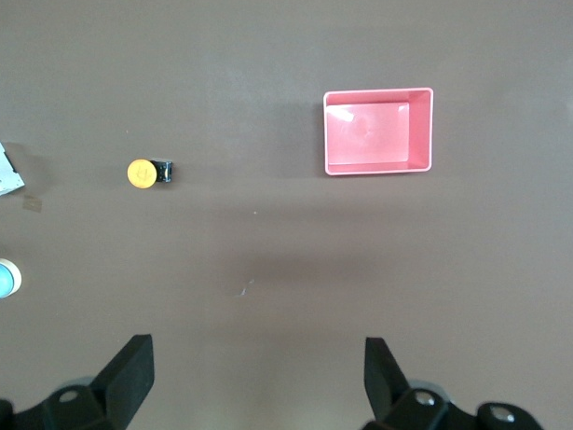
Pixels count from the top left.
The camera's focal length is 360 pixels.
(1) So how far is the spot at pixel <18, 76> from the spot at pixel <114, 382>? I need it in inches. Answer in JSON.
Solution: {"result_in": 23.5}
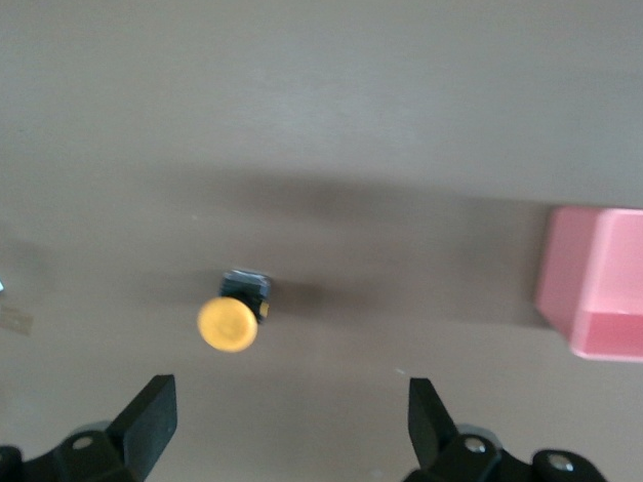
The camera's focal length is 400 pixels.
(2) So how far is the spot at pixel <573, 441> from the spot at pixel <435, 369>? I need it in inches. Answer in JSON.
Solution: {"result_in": 6.4}
